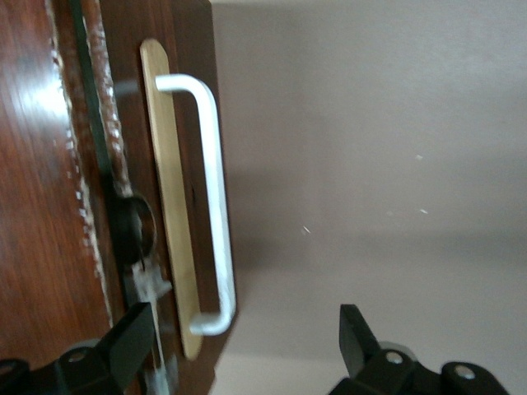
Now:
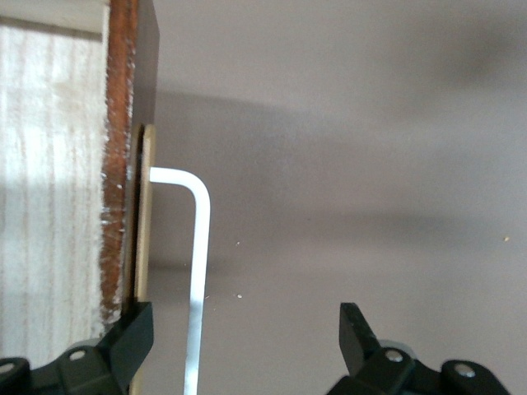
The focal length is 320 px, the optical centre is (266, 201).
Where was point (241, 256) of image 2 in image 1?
[424, 168]
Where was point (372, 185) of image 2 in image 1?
out of view
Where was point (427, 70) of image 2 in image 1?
out of view
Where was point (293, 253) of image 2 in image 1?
[485, 160]
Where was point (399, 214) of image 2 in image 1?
out of view
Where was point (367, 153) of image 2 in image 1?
out of view
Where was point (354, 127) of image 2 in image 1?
out of view
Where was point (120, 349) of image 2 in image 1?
on the gripper
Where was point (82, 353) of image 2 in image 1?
on the gripper
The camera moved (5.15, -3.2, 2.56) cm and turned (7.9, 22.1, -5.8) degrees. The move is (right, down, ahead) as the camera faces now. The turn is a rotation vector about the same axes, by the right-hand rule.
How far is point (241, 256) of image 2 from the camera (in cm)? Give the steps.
Match in image 1: (424, 168)
Lens distortion: small
With the camera's turn undone = (424, 168) rotated by (-7.9, -22.1, 5.8) degrees = (289, 222)
Disparity in x = 289 - 241 = 48 px
Pixels from centre = 289 - 266 = 23 px
Depth = (focal length · move right - pixels from centre · move ahead) / disparity = (320 · 5.15 - 23 · 2.56) / 48 = (1648 - 58.88) / 48 = 1589.12 / 48 = 33.1 cm
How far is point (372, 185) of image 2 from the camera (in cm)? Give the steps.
Match in image 1: out of view, so can't triangulate
Depth ≈ 34.1 cm
